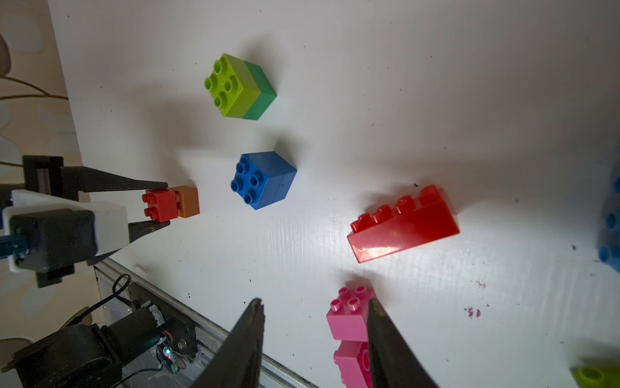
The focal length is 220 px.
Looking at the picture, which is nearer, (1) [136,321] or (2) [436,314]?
(2) [436,314]

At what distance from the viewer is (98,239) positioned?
17.3 cm

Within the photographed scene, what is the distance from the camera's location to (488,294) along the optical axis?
0.14 metres

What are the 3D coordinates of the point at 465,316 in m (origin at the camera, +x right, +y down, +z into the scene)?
(0.107, 0.078, 0.148)

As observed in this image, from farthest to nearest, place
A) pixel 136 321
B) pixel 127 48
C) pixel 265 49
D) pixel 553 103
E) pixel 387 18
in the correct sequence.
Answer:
pixel 136 321 > pixel 127 48 > pixel 265 49 > pixel 387 18 > pixel 553 103

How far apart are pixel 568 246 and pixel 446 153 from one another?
3.03 inches

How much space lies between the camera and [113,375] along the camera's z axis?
0.32 m

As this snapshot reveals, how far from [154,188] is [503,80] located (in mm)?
331

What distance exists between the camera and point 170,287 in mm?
352

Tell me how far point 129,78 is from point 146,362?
16.76 inches

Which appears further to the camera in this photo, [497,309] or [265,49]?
[265,49]

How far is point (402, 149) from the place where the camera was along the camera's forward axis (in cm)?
14.8

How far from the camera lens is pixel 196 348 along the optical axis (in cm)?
34.3

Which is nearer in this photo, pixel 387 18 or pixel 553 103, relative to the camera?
pixel 553 103

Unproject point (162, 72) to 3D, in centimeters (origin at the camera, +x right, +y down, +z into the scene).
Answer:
(-17.4, -13.5, 26.0)

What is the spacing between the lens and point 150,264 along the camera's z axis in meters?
0.37

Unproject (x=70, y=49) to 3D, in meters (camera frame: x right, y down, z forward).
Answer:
(-0.399, -0.224, 0.369)

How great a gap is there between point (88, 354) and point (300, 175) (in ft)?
1.21

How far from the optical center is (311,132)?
0.18m

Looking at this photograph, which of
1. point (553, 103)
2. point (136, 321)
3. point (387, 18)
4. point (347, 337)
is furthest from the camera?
point (136, 321)

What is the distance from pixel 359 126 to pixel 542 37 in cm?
10.0

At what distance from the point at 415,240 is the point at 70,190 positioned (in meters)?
0.31

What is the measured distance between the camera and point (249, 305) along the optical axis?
3.62 inches
